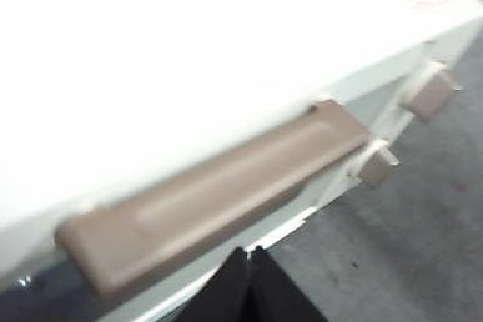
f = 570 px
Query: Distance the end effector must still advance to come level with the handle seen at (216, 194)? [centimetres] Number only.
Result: 7.4
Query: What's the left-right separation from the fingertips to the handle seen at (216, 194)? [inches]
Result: 0.5 to the left
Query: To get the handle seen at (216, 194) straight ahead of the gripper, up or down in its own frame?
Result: down
